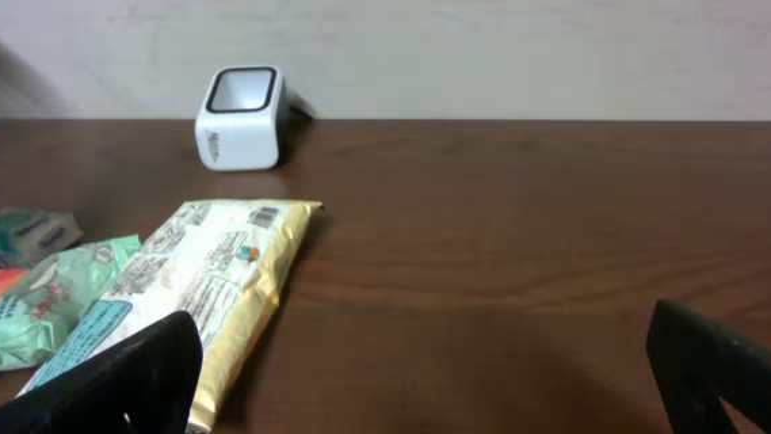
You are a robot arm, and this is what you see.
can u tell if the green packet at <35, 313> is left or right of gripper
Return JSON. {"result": "left"}
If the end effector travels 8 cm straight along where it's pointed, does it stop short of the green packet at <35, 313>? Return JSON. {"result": true}
